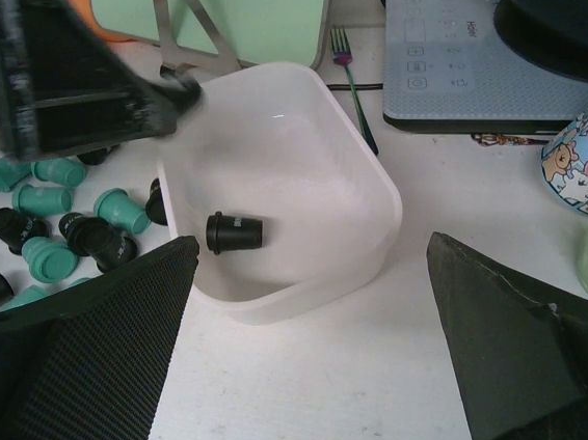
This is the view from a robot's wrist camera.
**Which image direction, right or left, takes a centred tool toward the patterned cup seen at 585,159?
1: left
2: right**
2

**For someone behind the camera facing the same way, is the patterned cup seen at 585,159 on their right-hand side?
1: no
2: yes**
2

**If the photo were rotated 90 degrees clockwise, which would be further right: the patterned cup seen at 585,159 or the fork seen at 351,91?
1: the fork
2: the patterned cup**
1

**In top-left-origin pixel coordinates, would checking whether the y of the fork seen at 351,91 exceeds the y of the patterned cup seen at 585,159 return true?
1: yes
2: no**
2

